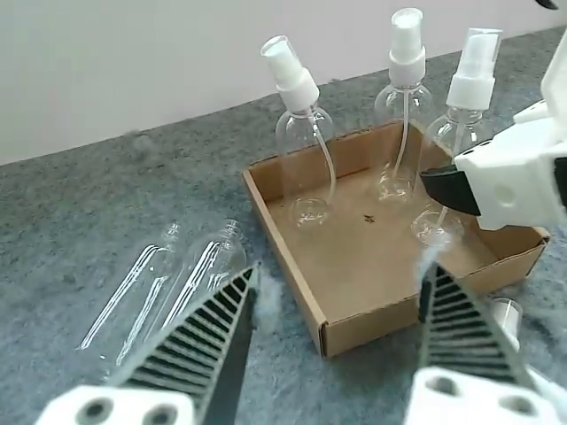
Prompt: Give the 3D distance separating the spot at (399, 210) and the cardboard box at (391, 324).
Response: approx 0.112 m

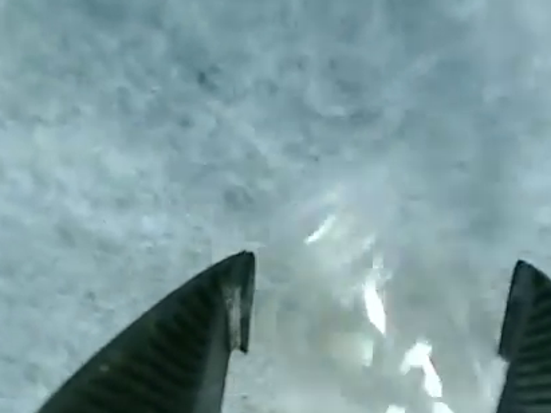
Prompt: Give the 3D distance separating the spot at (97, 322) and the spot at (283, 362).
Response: approx 0.048 m

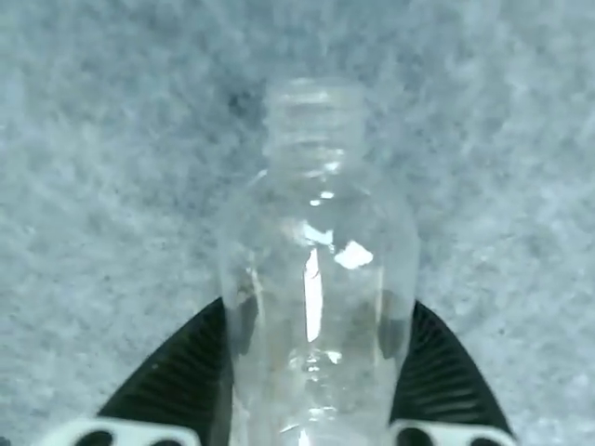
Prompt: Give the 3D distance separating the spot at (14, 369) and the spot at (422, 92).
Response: approx 0.162 m

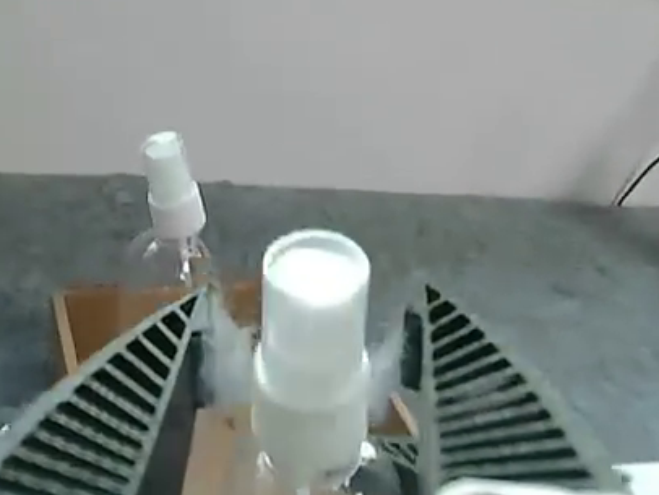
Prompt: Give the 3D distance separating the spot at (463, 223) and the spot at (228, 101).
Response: approx 0.226 m

